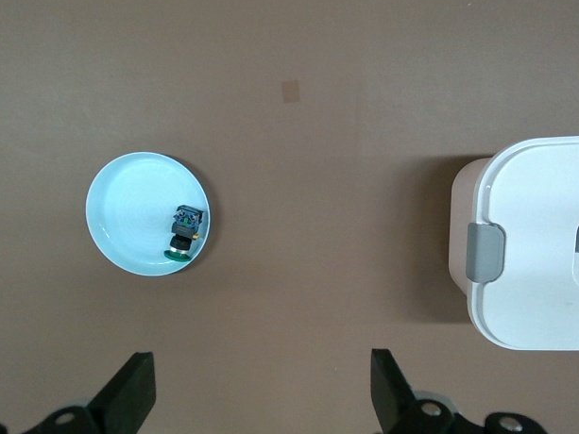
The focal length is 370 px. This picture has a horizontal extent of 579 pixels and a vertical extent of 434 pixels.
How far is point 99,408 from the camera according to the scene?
0.11 metres

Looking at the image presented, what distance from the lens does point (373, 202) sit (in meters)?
0.54

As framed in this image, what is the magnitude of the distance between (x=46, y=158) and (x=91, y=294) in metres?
0.22

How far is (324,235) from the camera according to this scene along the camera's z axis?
550 mm

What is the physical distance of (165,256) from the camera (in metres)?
0.53

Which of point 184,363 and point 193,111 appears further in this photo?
point 184,363

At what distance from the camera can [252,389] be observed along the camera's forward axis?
0.60 m

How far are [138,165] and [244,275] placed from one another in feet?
0.74

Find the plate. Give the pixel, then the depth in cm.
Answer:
(130,201), 54.9 cm

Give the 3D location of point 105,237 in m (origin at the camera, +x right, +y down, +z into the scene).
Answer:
(-0.282, 0.031, 0.556)

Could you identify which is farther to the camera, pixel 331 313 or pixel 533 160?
pixel 331 313

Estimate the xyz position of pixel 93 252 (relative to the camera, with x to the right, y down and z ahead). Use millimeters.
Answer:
(-307, 56, 567)

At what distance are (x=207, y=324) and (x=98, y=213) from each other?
23.8 centimetres

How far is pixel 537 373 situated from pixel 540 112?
40.3 centimetres

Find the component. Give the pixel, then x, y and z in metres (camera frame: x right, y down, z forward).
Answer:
(184, 233), at (-0.151, 0.024, 0.526)

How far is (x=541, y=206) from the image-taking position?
0.38 meters

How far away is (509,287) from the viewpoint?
397mm

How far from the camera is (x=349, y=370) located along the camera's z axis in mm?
586

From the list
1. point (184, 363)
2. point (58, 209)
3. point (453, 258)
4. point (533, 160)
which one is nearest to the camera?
point (533, 160)
